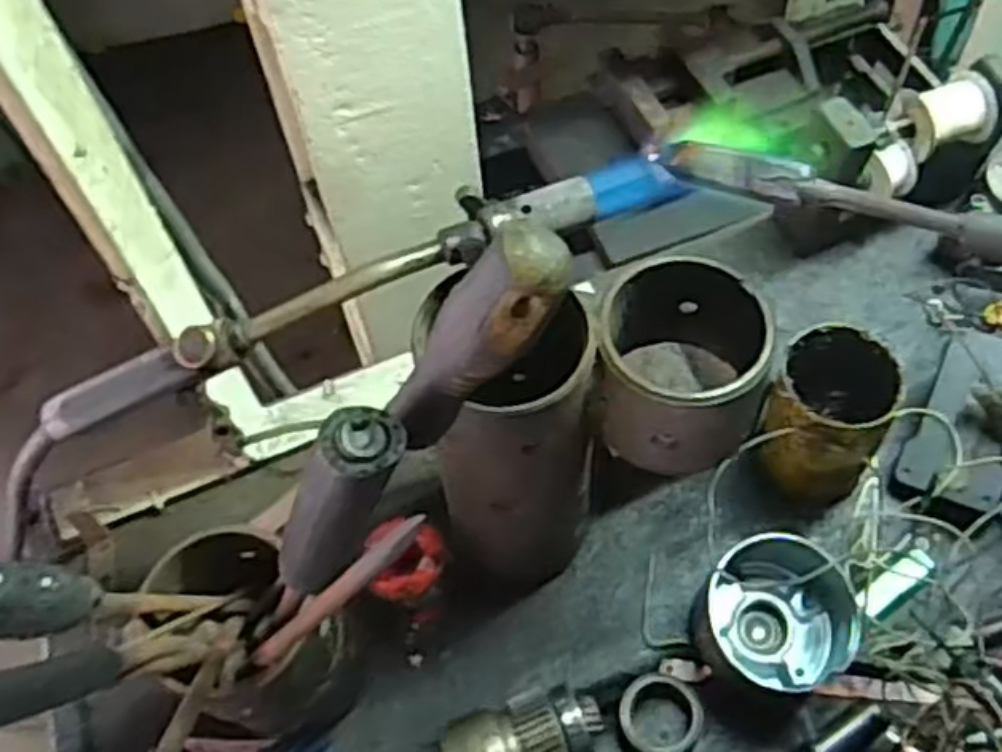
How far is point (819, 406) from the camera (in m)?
0.61
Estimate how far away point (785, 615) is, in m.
0.57
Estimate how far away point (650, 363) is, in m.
0.47
